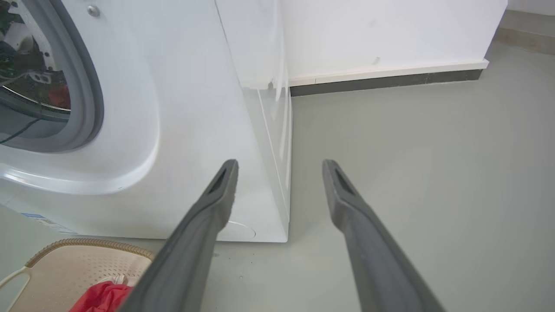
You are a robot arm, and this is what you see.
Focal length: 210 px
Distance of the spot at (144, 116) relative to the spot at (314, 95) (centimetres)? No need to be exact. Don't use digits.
seventy-one centimetres

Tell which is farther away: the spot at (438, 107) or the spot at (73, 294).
the spot at (438, 107)

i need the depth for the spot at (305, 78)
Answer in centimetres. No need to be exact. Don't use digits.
eighty-two centimetres

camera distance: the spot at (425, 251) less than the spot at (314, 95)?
yes

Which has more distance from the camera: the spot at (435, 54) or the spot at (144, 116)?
the spot at (435, 54)

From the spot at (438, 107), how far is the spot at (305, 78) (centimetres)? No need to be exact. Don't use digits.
forty-six centimetres

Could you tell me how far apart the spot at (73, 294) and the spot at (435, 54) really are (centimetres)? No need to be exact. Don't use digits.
one hundred eighteen centimetres

